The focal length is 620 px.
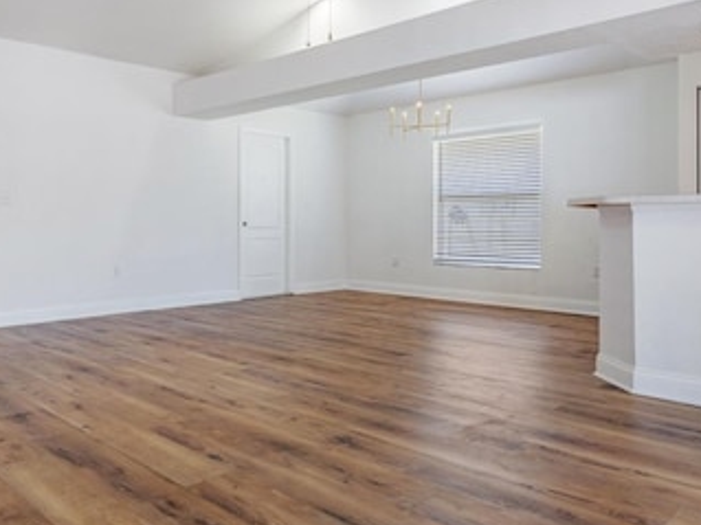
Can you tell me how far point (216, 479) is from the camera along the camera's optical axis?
7.50 feet

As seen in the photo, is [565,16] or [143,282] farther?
[143,282]

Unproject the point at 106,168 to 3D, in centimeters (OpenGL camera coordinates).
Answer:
(-253, 98, -611)

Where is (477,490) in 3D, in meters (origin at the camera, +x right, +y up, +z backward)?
(0.42, -0.79, -2.33)

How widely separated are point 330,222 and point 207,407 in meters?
5.85

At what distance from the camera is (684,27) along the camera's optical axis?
4.12 metres

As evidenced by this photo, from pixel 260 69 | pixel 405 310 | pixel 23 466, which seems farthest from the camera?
pixel 405 310

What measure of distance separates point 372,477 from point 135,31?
4976 millimetres

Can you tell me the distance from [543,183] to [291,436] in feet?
17.9

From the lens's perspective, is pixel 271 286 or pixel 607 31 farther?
pixel 271 286

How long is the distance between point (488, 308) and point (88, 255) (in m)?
4.40

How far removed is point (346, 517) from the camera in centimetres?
206

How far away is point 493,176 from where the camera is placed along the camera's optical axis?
779 cm

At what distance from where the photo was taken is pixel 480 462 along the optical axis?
2.60 metres

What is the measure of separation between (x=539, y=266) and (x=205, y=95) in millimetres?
4161

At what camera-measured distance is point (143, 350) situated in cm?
446

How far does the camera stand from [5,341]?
4.62m

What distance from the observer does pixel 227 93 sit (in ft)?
20.2

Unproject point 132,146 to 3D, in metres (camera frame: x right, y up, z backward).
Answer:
(-2.34, 1.25, -6.34)

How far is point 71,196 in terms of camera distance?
585 cm

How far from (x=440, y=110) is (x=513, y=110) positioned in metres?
0.87

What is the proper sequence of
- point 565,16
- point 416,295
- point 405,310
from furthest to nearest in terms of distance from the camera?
point 416,295, point 405,310, point 565,16

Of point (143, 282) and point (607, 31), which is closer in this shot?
point (607, 31)
